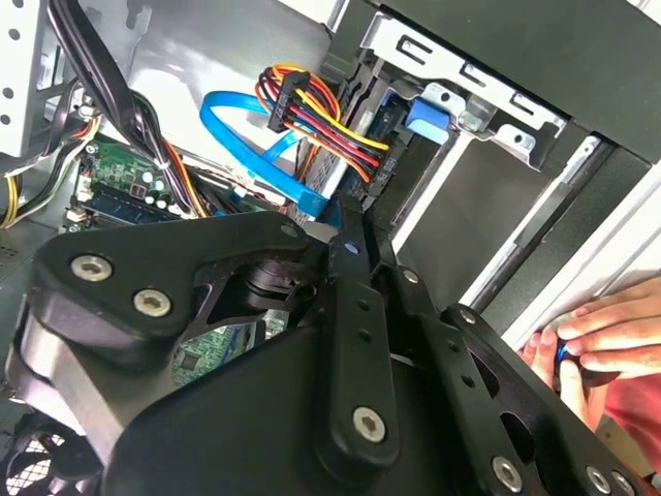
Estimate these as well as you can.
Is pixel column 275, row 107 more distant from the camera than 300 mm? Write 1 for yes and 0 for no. 0
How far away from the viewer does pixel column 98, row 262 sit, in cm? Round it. 7 cm or so.
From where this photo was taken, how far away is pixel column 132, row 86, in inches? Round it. 12 in.
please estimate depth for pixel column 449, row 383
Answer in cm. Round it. 8 cm from the camera.
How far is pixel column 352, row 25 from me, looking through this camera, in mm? It's roughly 132 mm from the lens.
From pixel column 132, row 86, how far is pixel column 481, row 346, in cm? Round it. I get 30 cm.
